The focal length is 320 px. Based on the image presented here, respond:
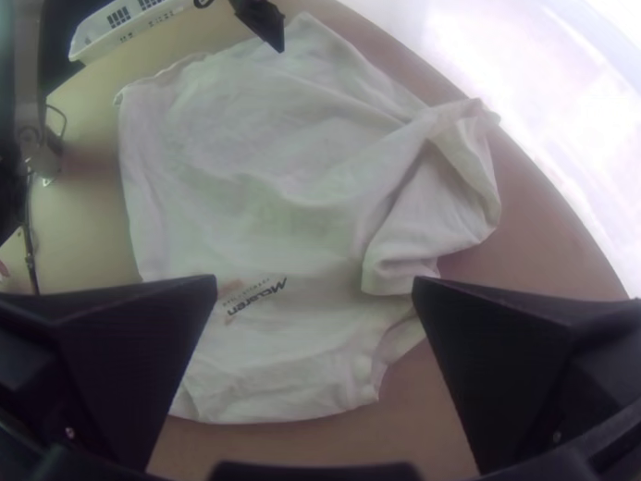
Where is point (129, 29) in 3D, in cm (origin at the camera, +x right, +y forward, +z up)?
(-46.8, 53.5, 49.4)

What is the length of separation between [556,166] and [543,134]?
5.9cm

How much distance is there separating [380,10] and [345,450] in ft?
2.64

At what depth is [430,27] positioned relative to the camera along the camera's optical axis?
1.642 feet

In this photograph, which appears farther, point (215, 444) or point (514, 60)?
point (514, 60)

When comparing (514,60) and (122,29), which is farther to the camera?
(122,29)

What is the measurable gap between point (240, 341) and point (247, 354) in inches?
0.63

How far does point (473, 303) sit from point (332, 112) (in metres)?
0.39

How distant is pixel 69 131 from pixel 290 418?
62.2 centimetres

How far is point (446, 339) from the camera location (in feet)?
0.29

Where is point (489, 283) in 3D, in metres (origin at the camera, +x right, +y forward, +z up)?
(0.205, 0.347, -0.057)

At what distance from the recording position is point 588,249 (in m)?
0.35

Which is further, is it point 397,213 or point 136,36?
point 136,36

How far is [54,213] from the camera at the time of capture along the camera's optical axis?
39.3 cm

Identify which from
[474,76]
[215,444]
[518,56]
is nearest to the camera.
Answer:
[215,444]

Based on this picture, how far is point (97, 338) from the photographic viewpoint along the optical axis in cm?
5.0

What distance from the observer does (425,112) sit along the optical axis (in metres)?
0.39

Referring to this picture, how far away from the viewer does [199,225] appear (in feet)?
1.24

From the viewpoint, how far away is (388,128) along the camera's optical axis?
1.367 feet

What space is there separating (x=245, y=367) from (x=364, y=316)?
138mm

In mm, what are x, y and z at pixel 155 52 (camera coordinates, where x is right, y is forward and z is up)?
(-348, 512, 383)

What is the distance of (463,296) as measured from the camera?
7.9cm

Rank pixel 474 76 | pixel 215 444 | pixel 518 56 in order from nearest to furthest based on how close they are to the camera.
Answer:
pixel 215 444, pixel 518 56, pixel 474 76
